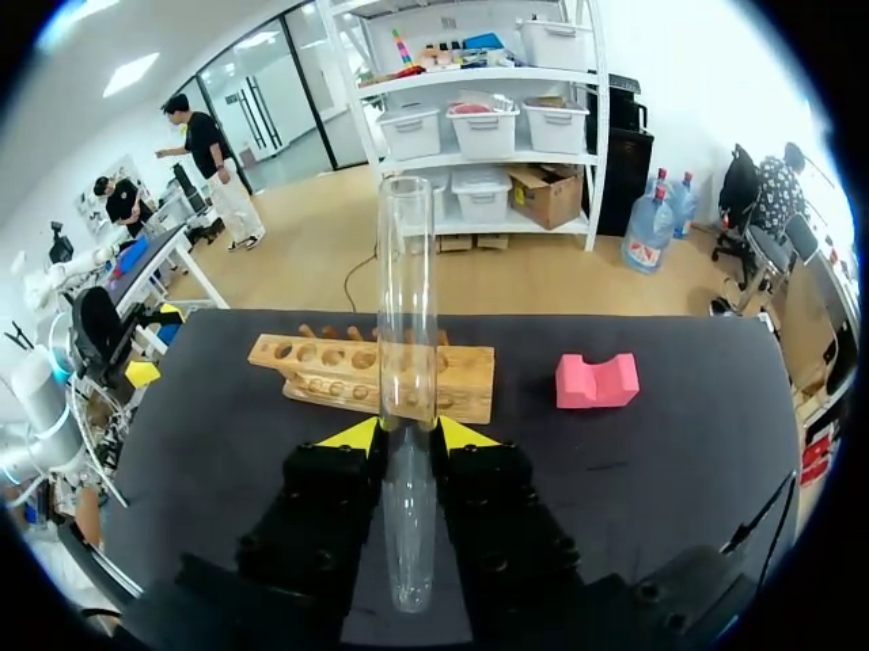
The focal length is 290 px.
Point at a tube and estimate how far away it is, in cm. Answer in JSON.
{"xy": [405, 227], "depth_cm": 12.0}
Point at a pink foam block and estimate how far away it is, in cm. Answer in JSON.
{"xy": [611, 383], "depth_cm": 22.5}
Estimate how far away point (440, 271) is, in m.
1.561
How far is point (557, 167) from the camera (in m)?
1.242
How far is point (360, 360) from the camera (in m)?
0.239
